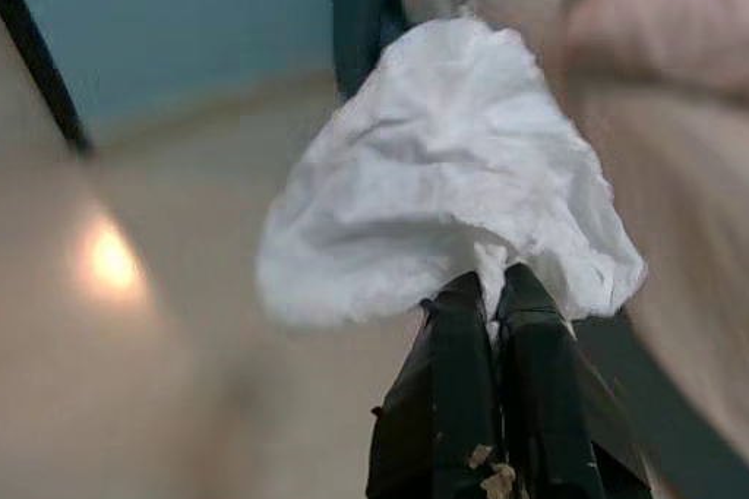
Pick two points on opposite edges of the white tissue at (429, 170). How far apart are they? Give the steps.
Physical size ≈ 6.7 cm
Endpoints: (291, 175), (598, 165)
Size in pixels = √((598 − 291)² + (175 − 165)²) = 307 px
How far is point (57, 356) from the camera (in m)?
0.82
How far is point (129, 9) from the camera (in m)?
0.86
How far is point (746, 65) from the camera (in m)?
0.52
